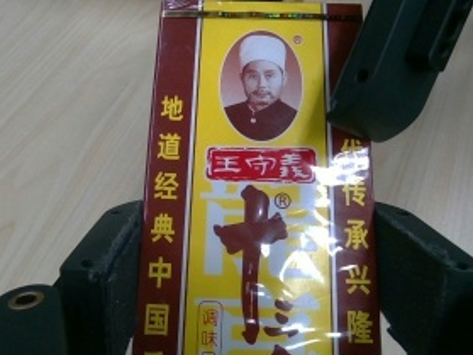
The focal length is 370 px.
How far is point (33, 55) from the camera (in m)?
0.267
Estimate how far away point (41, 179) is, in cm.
20.7
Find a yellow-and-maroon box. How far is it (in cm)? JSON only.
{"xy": [258, 333], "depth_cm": 7.6}
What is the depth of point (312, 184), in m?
0.084
